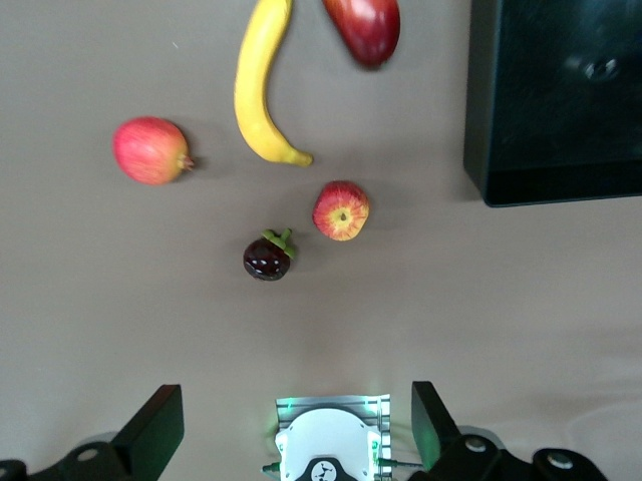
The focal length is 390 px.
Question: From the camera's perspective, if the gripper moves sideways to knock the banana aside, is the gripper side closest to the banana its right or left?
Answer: Left.

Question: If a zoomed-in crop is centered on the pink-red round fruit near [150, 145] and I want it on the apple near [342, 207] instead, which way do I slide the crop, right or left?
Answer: Right.

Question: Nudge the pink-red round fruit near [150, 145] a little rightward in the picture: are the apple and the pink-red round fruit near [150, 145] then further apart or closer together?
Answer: Closer together.

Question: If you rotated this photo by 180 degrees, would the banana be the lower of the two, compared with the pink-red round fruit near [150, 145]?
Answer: Yes.

